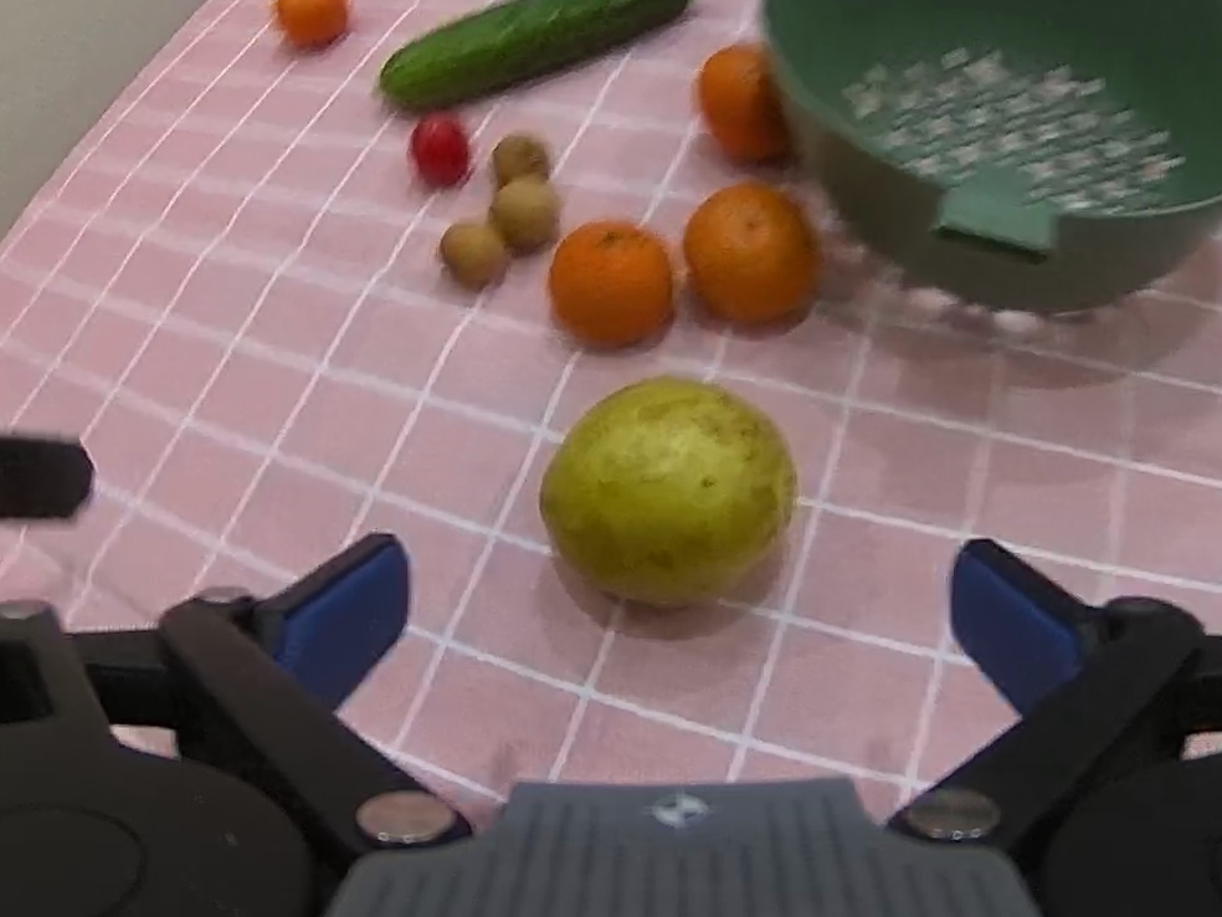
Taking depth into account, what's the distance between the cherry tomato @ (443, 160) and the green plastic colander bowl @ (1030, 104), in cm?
Around 26.2 centimeters.
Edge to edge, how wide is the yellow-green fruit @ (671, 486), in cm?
I'd say 6.0 centimeters.
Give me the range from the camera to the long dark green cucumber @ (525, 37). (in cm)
41.3 centimeters.
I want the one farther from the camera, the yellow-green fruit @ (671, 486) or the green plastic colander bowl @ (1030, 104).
The more distant is the green plastic colander bowl.
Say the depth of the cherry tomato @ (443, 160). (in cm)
About 38.2 centimeters from the camera.
